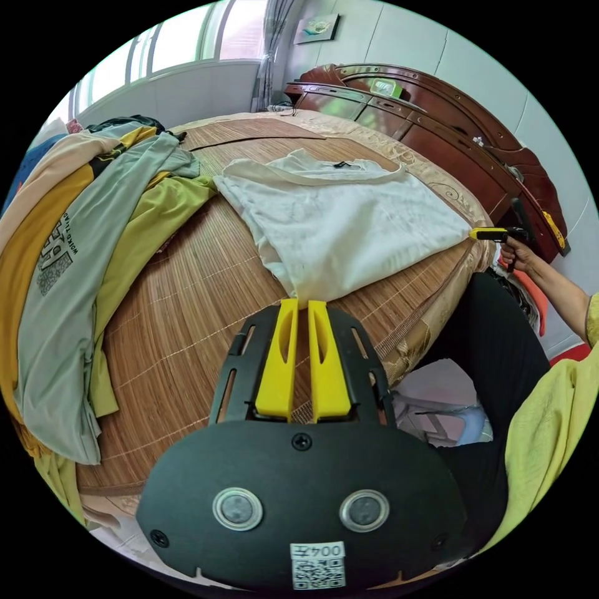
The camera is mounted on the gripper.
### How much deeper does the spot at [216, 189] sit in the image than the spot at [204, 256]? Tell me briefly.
By about 7.8 cm.

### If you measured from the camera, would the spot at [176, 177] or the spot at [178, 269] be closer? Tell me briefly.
Going with the spot at [178, 269].

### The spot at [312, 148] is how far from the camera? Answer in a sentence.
That's 61.6 cm.

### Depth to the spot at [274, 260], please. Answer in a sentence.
It's 25.6 cm away.

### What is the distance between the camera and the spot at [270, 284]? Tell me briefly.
25.9 cm from the camera.

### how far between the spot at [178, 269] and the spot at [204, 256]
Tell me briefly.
~5.1 cm

